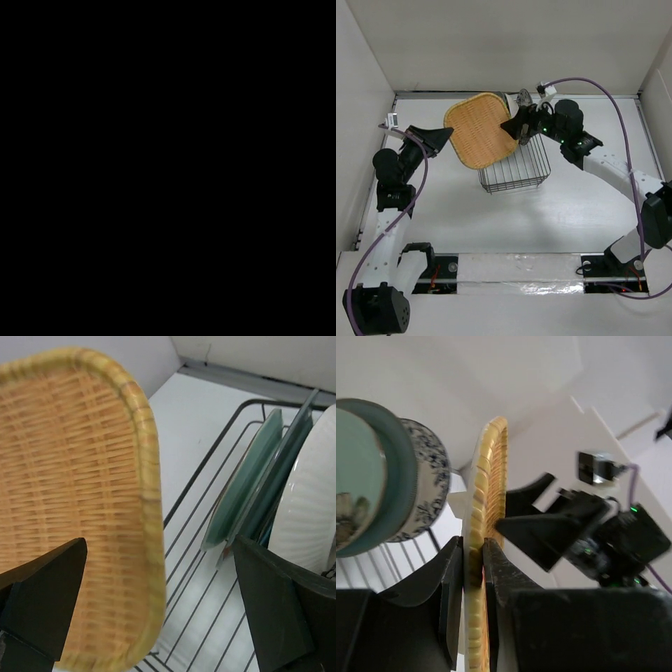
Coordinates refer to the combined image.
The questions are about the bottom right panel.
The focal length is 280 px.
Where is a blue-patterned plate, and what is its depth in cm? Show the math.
Position in the image: (428, 467)
Edge pixels: (416, 536), (427, 428)
Size in pixels = sqrt((427 - 416)^2 + (536 - 428)^2) = 109 px
Real size ≈ 18.0 cm
Depth = focal length * real size / size in pixels = 280 * 18.0 / 109 = 46.2 cm
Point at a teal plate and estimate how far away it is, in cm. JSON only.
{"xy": [400, 472], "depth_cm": 37.4}
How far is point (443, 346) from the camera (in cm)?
58.5
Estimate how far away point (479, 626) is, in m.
0.14
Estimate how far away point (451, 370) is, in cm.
65.1
